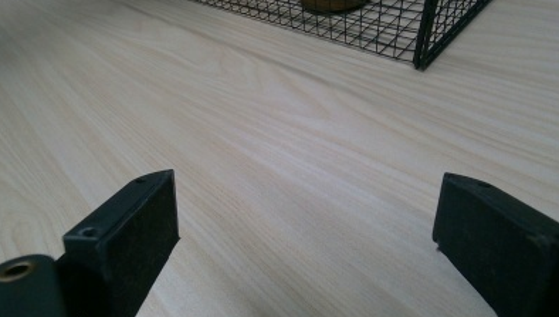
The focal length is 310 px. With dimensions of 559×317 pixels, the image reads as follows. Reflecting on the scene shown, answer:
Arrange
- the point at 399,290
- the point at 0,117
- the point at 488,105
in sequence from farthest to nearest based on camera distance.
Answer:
the point at 0,117, the point at 488,105, the point at 399,290

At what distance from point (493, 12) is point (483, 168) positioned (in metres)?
0.15

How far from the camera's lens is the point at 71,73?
0.28 metres

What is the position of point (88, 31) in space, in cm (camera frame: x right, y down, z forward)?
(-21.0, -13.9, 33.6)

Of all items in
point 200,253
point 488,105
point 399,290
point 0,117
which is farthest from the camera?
point 0,117

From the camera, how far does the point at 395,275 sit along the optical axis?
0.12 meters

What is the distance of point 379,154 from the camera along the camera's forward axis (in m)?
0.17

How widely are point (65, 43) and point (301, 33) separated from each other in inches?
10.10

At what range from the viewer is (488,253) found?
0.07 metres

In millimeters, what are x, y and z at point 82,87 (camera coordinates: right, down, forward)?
(-168, -61, 260)

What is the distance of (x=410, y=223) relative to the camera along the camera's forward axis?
0.449ft

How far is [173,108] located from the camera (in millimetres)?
220

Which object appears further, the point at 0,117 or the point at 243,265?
the point at 0,117

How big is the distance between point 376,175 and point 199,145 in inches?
4.17

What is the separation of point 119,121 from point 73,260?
0.18 metres

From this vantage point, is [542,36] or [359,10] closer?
[542,36]

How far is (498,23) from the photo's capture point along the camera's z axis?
0.22 metres

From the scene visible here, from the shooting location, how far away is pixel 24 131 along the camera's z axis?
0.760ft

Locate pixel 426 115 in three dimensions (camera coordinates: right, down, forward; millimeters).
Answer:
(84, -24, 177)

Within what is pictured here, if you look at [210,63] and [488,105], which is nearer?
[488,105]

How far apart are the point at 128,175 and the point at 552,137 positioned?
22.9cm

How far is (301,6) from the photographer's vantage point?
277mm

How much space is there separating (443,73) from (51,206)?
0.25m
